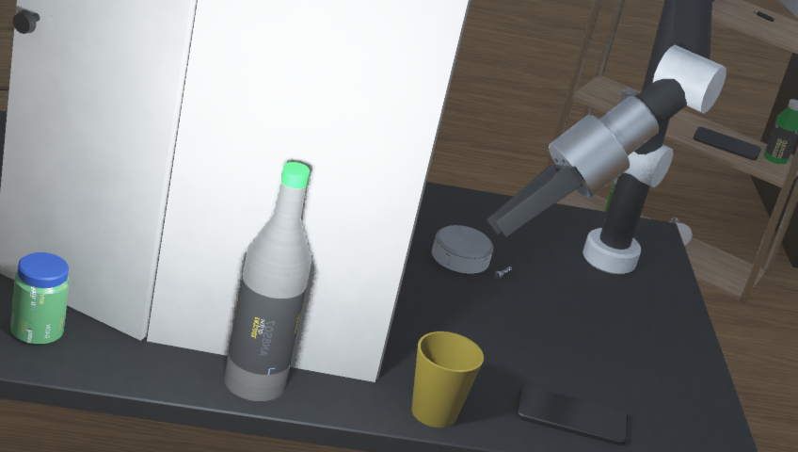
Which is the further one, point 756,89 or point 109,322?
point 756,89

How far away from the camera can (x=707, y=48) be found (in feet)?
6.296

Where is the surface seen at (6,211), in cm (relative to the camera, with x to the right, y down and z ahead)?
(-48.9, -1.8, 192.7)

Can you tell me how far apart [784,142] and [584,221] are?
129.4cm

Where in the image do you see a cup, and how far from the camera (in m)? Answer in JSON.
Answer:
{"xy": [443, 377], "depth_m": 1.838}

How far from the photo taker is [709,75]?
1.871 m

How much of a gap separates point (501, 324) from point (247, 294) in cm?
45.1

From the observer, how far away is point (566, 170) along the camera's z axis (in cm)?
185.0

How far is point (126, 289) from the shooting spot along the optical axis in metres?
1.889

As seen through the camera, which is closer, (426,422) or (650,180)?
(426,422)

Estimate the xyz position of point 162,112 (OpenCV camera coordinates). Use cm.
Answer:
(-26.9, -12.9, 176.1)

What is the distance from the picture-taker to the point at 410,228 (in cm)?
182.9

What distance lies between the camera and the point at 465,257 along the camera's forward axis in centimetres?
218.9

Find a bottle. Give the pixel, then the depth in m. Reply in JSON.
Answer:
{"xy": [271, 297], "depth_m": 1.784}

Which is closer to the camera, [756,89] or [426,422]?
[426,422]

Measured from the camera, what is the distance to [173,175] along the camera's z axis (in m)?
1.801

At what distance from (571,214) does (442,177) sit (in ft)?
4.752

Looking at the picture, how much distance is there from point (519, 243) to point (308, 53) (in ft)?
2.285

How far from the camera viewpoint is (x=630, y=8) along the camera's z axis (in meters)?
5.174
